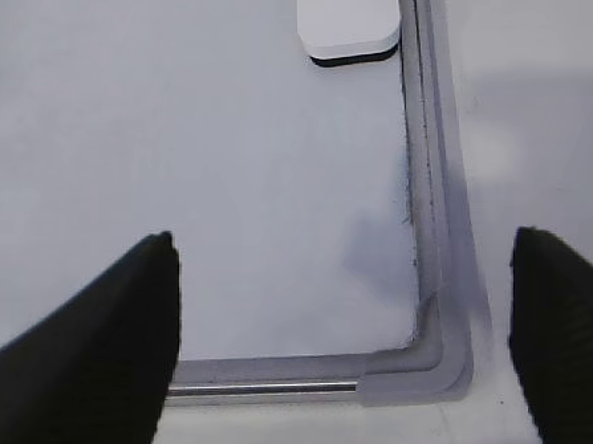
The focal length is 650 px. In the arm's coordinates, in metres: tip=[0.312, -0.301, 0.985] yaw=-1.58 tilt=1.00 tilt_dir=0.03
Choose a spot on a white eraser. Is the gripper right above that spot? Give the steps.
White eraser: at (349, 11)
Spot straight below the gripper: (357, 434)
Error right in the image ≈ 0.001 m
Error up in the image ≈ 0.228 m
Image right, in the arm's axes = (cos(yaw), sin(yaw)) = (cos(-1.58), sin(-1.58)) = (-0.009, -1.000)
Image up, in the arm's axes = (-sin(yaw), cos(yaw)) = (1.000, -0.009)
Move = error right × image right + error up × image up = 0.001 × (-0.009, -1.000) + 0.228 × (1.000, -0.009) = (0.228, -0.003) m
New position = tip + move = (0.312, -0.301) + (0.228, -0.003) = (0.540, -0.304) m
Length of the move = √(0.228² + (-0.003)²) = 0.228 m
Lined up (within 0.02 m)? 0.228 ≥ 0.02, so no
